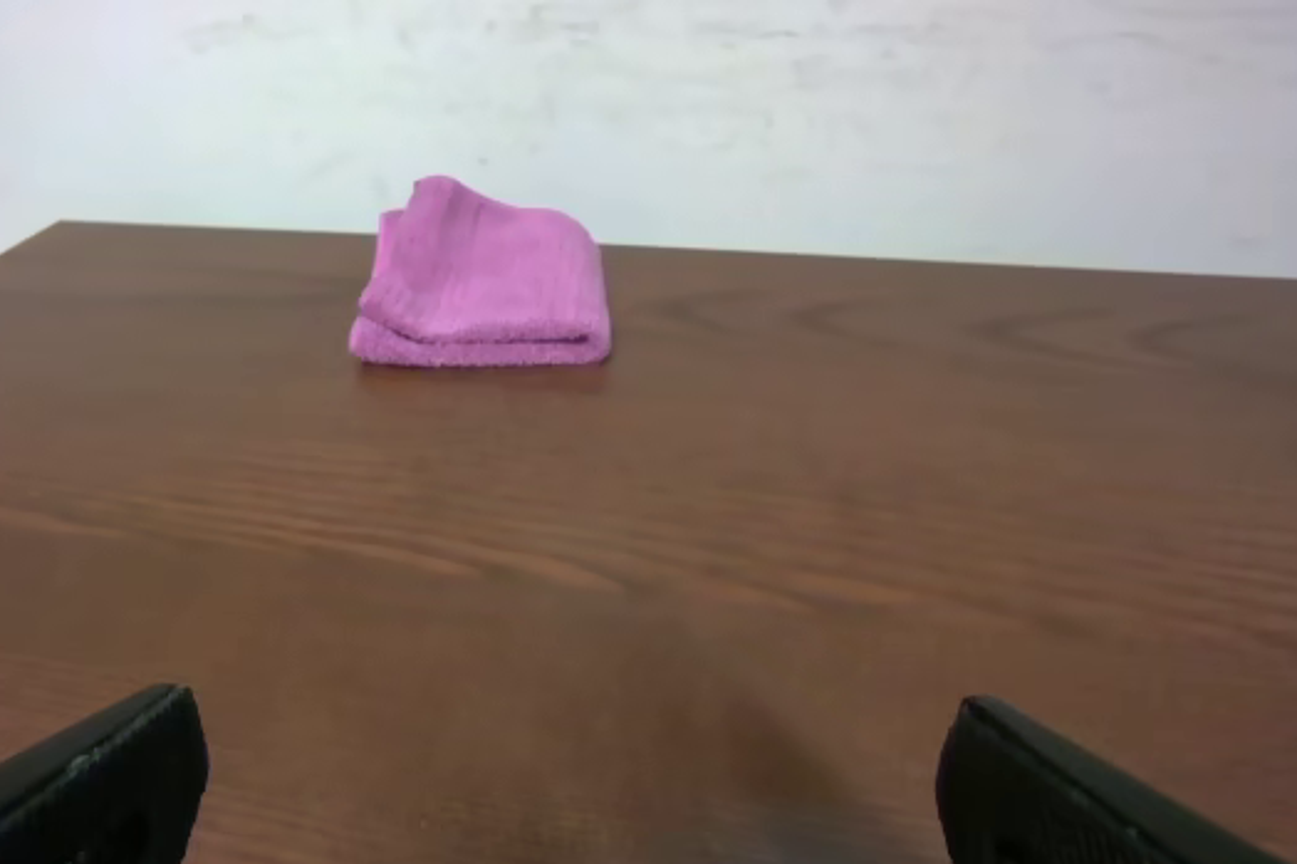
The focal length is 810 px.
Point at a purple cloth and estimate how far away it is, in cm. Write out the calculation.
Location: (486, 288)
Edges: (374, 271), (600, 271)
Size in the image = 600 - 374 = 226 px
Actual size ≈ 13.5 cm
Depth = focal length × actual size / size in the image = 810 × 13.5 / 226 = 48.4 cm
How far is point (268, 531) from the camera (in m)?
0.361
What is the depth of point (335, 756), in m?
0.269
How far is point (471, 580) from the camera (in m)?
0.334
